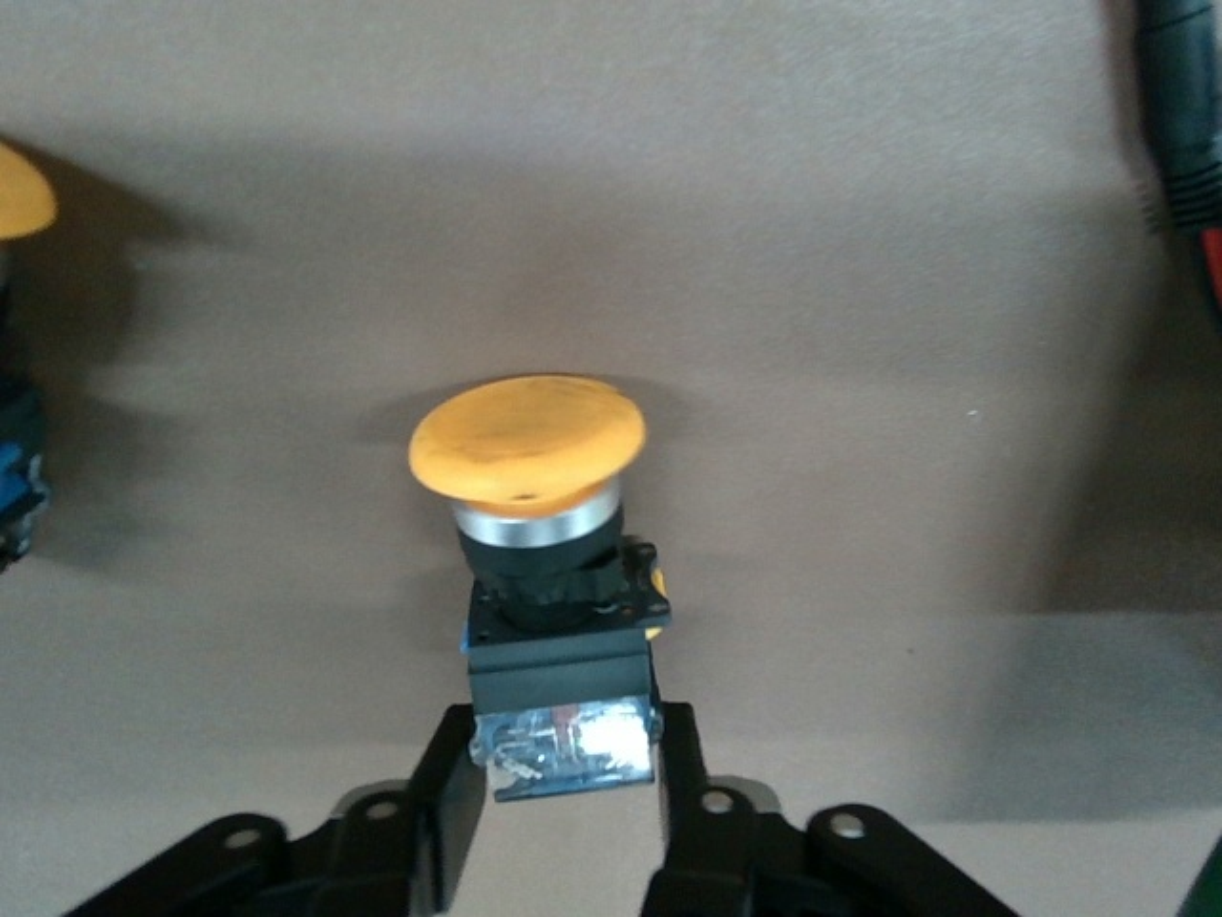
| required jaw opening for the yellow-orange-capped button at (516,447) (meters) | 0.037 |
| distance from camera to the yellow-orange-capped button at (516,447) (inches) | 4.6 |
